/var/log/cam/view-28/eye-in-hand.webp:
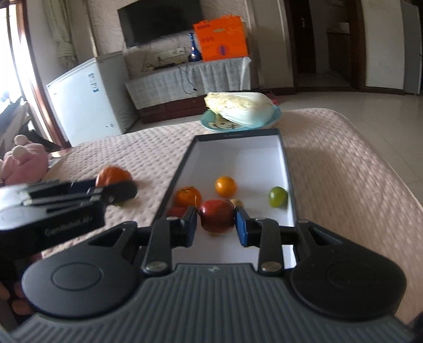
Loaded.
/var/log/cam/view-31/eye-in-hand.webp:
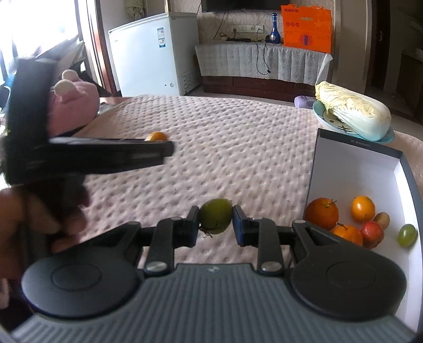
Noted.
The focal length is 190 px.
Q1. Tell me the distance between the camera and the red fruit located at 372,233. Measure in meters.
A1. 0.14

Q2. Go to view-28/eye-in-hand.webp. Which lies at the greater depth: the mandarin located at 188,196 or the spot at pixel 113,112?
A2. spot at pixel 113,112

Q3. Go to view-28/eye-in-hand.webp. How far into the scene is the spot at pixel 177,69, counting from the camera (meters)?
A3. 1.62

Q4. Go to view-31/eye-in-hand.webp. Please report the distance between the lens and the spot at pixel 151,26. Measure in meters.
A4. 1.40

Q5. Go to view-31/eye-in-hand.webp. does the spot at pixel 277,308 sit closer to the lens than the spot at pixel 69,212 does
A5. Yes

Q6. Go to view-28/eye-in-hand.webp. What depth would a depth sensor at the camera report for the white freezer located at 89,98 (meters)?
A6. 1.59

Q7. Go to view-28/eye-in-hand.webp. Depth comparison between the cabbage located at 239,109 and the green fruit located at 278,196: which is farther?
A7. cabbage

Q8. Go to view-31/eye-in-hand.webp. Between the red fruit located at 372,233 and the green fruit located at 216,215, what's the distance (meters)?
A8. 0.17

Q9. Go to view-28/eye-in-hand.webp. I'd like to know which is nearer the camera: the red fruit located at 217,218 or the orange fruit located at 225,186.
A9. red fruit

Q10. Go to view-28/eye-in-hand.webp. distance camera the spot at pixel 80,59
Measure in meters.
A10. 1.88

